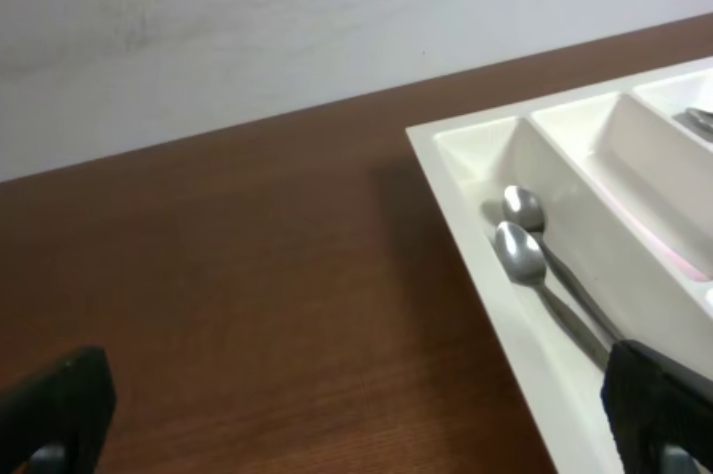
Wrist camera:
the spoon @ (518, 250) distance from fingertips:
0.25 m
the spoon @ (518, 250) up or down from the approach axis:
down
